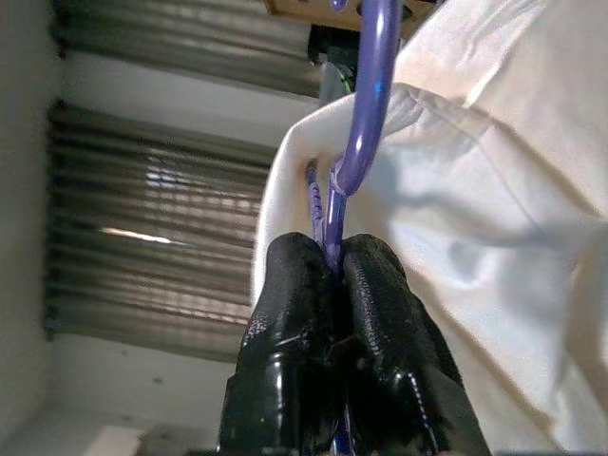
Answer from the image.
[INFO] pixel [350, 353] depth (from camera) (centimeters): 6.5
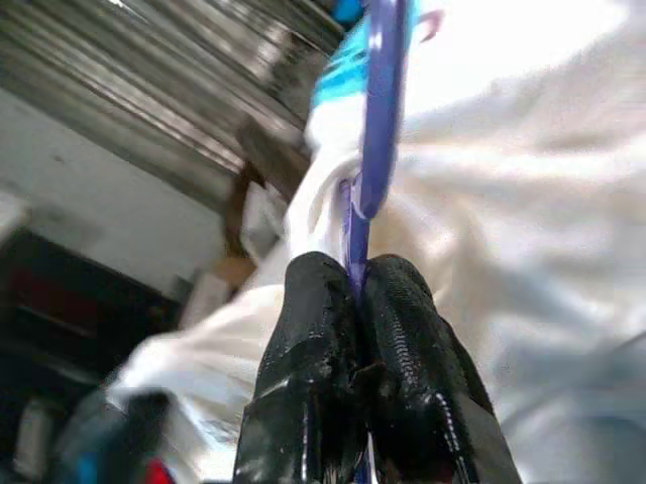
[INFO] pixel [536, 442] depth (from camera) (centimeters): 20.6
